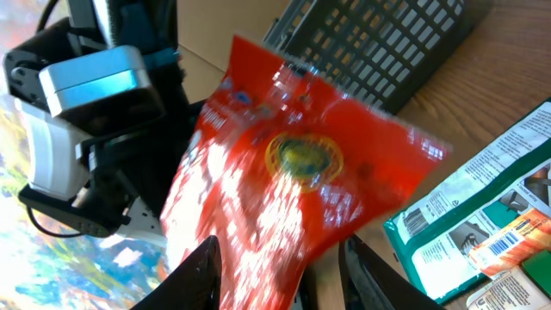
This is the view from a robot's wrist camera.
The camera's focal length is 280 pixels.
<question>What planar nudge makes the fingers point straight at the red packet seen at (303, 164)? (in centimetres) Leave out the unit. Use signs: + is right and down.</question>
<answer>1.2, -2.3</answer>
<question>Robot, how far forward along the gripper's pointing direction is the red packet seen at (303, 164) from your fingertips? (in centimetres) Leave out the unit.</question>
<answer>2.5</answer>
